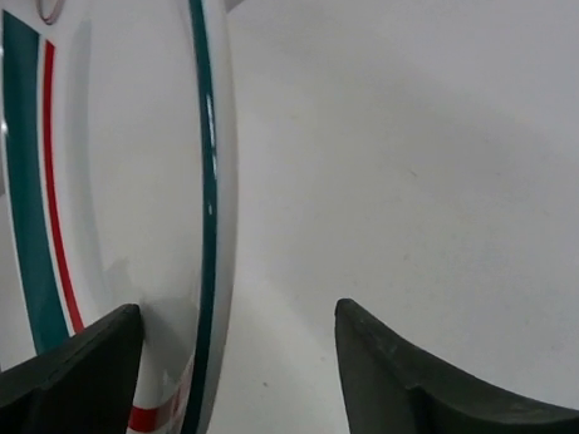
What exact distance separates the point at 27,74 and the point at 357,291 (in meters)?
0.28

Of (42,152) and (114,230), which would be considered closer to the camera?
(114,230)

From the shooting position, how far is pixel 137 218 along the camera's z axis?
0.502 feet

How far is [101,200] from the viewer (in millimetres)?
175

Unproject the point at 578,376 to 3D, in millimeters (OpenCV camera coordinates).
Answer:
(178, 99, 310)

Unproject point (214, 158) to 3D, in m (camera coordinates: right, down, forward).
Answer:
(-0.013, -0.010, 0.084)

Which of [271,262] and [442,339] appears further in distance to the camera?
[271,262]

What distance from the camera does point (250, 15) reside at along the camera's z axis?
0.66 m

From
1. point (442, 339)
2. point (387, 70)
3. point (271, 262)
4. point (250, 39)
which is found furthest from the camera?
point (250, 39)

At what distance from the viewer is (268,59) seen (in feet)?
1.96

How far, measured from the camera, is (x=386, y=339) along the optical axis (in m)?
0.11

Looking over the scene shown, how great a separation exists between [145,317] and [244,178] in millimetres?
365

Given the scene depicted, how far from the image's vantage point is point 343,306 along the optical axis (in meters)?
0.14

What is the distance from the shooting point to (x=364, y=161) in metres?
0.46

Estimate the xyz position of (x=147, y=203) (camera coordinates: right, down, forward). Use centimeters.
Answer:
(-4.3, -0.4, 14.7)

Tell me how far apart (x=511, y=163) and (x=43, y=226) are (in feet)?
1.16

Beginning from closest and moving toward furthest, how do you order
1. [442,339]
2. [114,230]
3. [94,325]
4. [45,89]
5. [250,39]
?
[94,325] → [114,230] → [45,89] → [442,339] → [250,39]

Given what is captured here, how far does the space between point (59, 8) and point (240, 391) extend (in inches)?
11.52

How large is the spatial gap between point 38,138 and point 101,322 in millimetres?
107

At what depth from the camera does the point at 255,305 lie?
414 millimetres

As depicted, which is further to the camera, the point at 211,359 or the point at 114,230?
the point at 114,230

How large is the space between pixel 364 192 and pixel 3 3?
31.5 cm

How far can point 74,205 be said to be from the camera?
0.19 meters
